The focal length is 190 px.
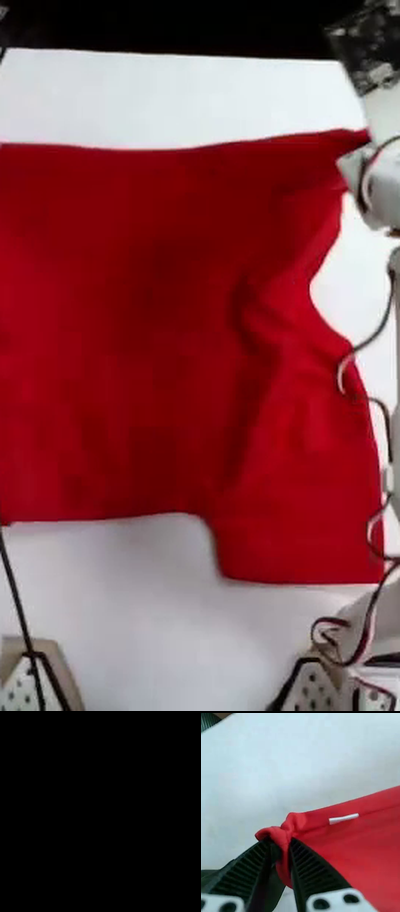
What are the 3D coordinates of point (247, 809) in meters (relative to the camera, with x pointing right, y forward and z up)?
(-0.077, 0.268, 0.004)

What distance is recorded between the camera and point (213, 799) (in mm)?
286

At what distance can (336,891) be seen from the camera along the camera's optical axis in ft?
0.258

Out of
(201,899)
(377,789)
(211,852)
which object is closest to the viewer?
(201,899)

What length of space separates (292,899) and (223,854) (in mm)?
119

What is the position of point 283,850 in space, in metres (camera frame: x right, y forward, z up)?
(-0.011, 0.124, -0.026)

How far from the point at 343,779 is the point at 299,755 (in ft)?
0.225

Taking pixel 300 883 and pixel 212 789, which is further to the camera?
pixel 212 789

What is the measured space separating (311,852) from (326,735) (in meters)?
0.190

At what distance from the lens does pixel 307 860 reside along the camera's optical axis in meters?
0.104

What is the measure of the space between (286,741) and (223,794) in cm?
12.4

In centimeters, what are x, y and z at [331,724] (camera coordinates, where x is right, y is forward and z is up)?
(4.0, 25.0, 11.5)

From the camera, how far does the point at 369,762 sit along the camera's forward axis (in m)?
0.231

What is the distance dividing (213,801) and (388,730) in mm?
258

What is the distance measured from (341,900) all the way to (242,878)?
0.046 meters

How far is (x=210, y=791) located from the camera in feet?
0.948

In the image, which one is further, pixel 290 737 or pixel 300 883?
pixel 290 737

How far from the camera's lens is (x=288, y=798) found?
253 millimetres

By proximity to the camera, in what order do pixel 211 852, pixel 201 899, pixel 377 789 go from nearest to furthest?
pixel 201 899 < pixel 377 789 < pixel 211 852

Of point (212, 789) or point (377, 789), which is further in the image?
point (212, 789)

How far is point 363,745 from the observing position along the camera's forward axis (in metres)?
0.235

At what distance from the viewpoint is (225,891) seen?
79mm

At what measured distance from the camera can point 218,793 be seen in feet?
0.933
